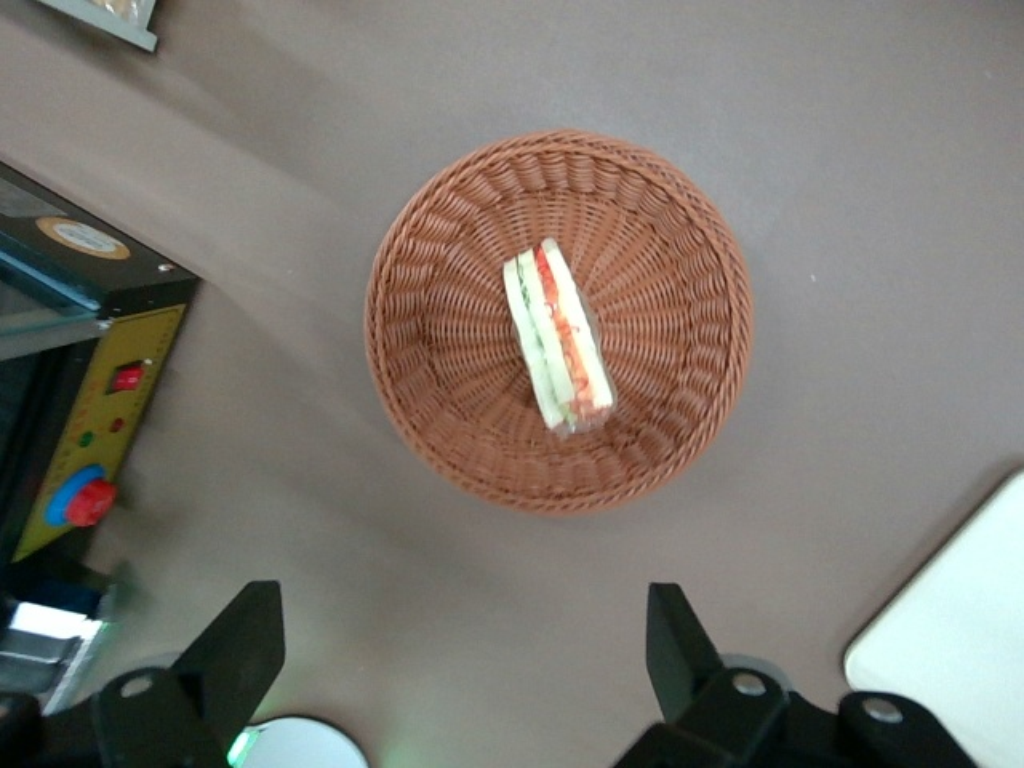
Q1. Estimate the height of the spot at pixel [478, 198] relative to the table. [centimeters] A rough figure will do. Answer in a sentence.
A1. Its height is 3 cm.

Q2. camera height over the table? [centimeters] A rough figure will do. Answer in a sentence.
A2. The camera is at 52 cm.

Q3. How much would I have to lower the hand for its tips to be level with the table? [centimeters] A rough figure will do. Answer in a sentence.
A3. I'd estimate 38 cm.

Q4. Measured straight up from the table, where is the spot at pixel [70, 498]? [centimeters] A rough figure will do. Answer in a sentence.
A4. Its height is 8 cm.

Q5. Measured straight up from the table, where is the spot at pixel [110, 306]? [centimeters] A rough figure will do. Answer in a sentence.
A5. Its height is 11 cm.

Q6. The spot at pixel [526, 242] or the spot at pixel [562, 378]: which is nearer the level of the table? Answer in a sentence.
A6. It's the spot at pixel [526, 242].

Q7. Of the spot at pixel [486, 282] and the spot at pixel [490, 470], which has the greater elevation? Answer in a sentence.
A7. The spot at pixel [490, 470] is higher.

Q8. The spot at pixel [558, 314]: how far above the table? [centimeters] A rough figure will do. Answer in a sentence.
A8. It's 8 cm up.

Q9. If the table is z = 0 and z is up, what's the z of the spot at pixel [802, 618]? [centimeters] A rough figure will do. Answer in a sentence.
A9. It's 0 cm up.

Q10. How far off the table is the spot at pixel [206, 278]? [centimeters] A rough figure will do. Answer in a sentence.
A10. It's 0 cm up.

